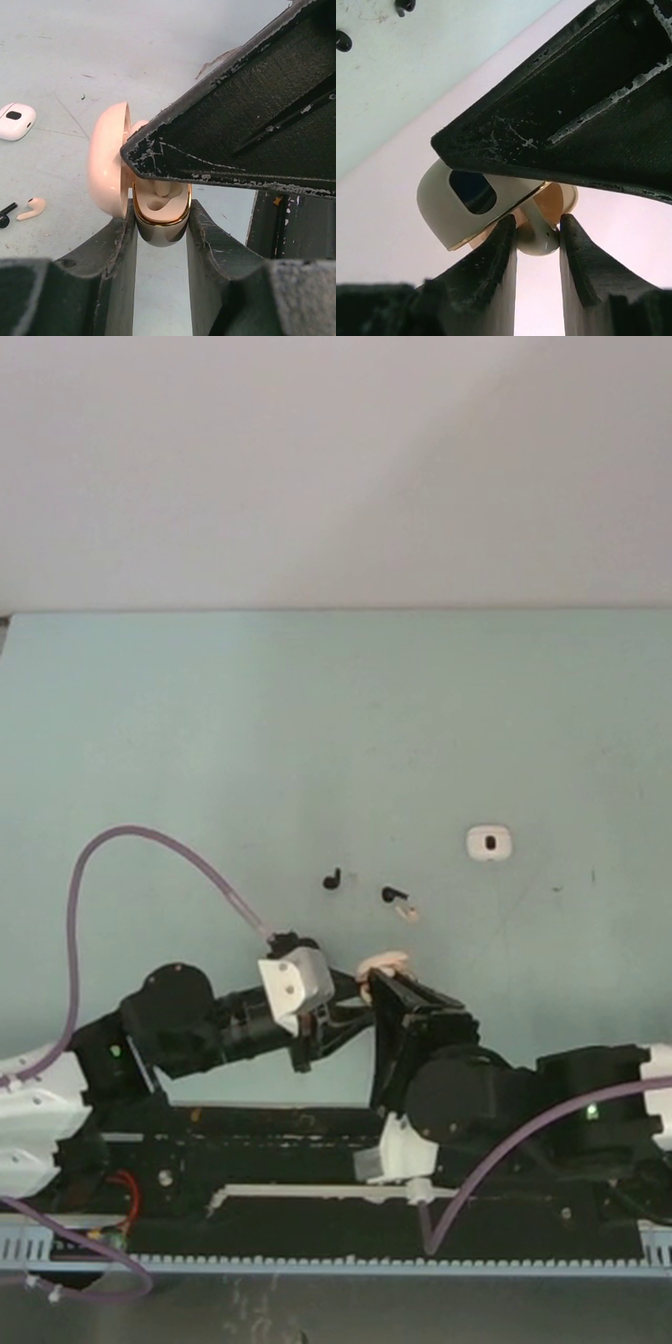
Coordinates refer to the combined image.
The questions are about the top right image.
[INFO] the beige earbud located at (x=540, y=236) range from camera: 13.8 cm
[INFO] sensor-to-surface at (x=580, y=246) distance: 9.7 cm
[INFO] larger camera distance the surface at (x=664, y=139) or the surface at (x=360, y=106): The surface at (x=360, y=106)
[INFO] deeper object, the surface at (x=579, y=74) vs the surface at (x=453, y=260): The surface at (x=453, y=260)
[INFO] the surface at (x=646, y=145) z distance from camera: 10.5 cm
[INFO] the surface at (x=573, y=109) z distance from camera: 10.8 cm
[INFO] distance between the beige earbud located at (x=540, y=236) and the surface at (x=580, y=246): 4.1 cm
